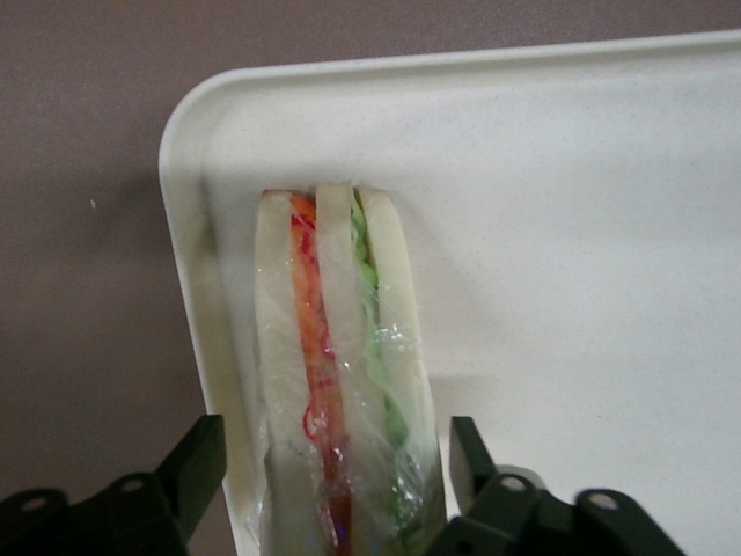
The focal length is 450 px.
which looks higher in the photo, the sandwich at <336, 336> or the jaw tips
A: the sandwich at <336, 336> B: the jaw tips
A
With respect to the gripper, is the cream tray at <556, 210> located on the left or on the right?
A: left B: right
B
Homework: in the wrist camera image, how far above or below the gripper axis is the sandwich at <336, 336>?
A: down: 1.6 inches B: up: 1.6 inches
B
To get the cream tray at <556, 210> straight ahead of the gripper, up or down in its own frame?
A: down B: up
B
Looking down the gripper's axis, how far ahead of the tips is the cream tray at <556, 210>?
0.6 inches.
